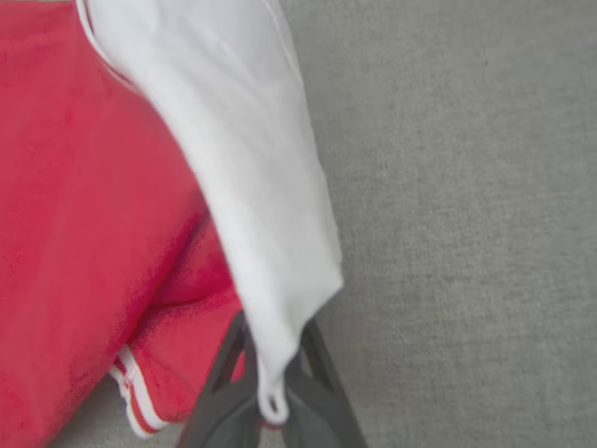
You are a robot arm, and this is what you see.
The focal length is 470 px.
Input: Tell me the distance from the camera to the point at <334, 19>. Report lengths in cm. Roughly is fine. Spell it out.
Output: Nineteen centimetres
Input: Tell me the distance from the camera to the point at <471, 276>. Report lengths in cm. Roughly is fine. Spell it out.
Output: Fourteen centimetres
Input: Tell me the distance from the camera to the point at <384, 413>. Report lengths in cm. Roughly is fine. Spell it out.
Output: Thirteen centimetres
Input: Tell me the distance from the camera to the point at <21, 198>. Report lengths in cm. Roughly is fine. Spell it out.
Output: Eighteen centimetres
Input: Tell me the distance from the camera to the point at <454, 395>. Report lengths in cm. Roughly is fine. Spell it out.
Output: Thirteen centimetres
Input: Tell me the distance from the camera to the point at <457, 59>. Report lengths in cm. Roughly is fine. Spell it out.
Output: Sixteen centimetres
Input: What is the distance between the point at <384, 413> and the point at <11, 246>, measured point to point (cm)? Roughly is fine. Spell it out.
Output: Fifteen centimetres
